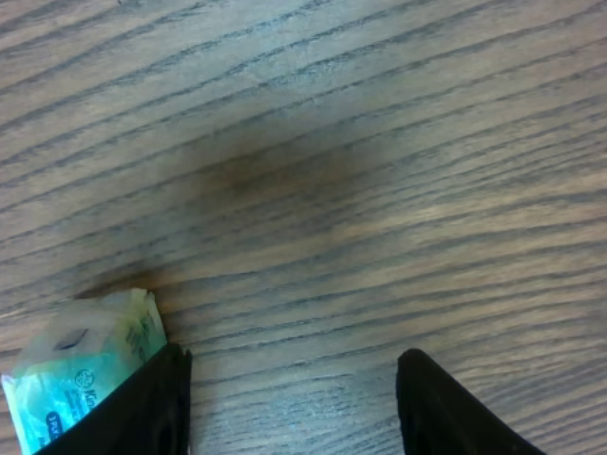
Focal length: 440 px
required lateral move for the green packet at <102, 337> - Left
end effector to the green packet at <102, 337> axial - 0.5 in
